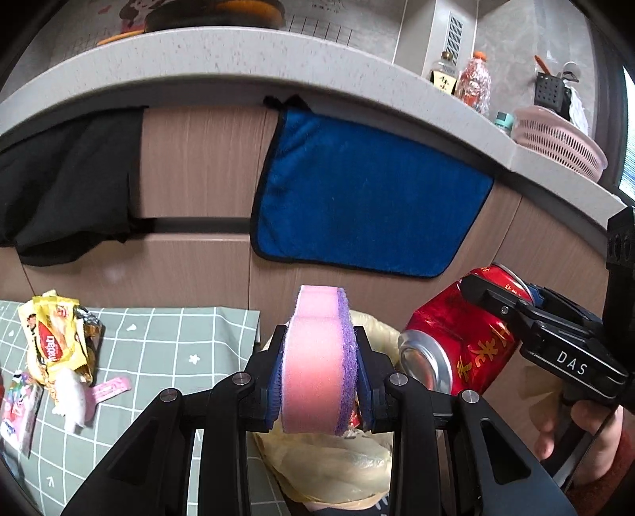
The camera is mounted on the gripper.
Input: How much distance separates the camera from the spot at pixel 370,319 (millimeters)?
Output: Looks like 338 millimeters.
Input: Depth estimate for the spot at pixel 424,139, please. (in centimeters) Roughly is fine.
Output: The spot at pixel 424,139 sits about 27 centimeters away.
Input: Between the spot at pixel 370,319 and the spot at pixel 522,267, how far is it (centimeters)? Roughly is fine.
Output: About 29 centimeters.
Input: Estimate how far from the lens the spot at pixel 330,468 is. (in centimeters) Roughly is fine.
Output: About 16 centimeters.
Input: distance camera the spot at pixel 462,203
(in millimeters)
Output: About 341 millimeters.
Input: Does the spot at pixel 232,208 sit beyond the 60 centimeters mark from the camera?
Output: No
